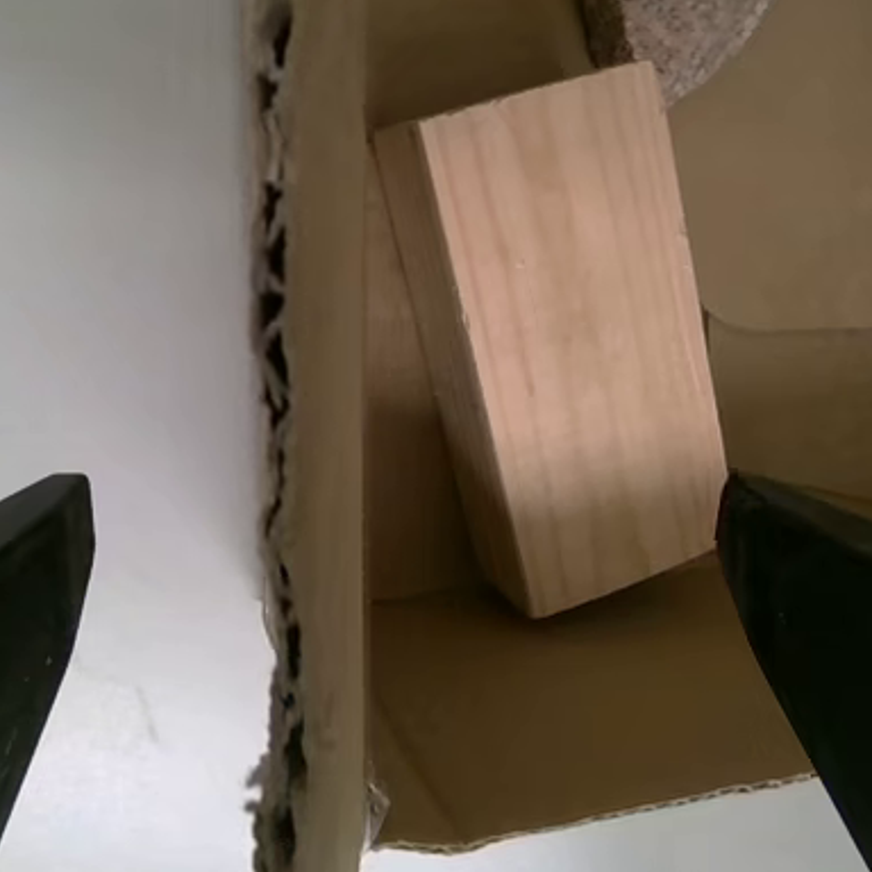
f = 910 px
If the rock were pushed sideways toward the image's nearest edge, would it go right or left?
right
In a horizontally flipped copy of this photo, which side would the rock be on compared with the wooden block at (532, 200), right or left?
left
